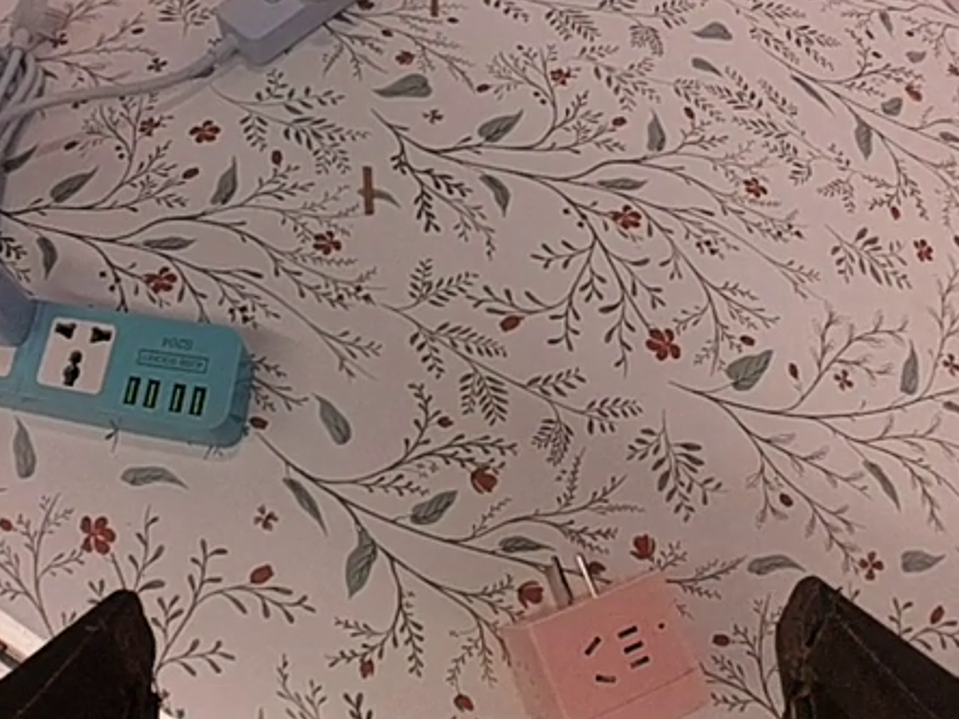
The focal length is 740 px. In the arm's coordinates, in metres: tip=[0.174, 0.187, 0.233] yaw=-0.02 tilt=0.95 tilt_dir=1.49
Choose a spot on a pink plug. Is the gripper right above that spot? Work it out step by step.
Pink plug: at (605, 668)
Where the gripper would land: (424, 639)
Offset right in the image ≈ 0.063 m
Offset up in the image ≈ -0.015 m
Image right, in the arm's axes = (cos(yaw), sin(yaw)) = (cos(-0.02), sin(-0.02)) = (1.000, -0.020)
Image up, in the arm's axes = (-sin(yaw), cos(yaw)) = (0.020, 1.000)
Move = offset right × image right + offset up × image up = 0.063 × (1.000, -0.020) + (-0.015) × (0.020, 1.000) = (0.063, -0.016) m
Target = tip + move = (0.174, 0.187) + (0.063, -0.016) = (0.237, 0.171) m
Length of the move = √(0.063² + (-0.016)²) = 0.065 m
Lined up (within 0.02 m)? 0.065 ≥ 0.02, so no
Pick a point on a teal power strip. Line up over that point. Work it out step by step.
Teal power strip: at (154, 376)
Where the gripper would land: (424, 639)
Offset right in the image ≈ -0.119 m
Offset up in the image ≈ 0.107 m
Image right, in the arm's axes = (cos(yaw), sin(yaw)) = (cos(-0.02), sin(-0.02)) = (1.000, -0.020)
Image up, in the arm's axes = (-sin(yaw), cos(yaw)) = (0.020, 1.000)
Move = offset right × image right + offset up × image up = -0.119 × (1.000, -0.020) + 0.107 × (0.020, 1.000) = (-0.117, 0.109) m
Target = tip + move = (0.174, 0.187) + (-0.117, 0.109) = (0.057, 0.296) m
Length of the move = √((-0.117)² + 0.109²) = 0.160 m
Lined up before moving (within 0.02 m)? 0.160 ≥ 0.02, so no
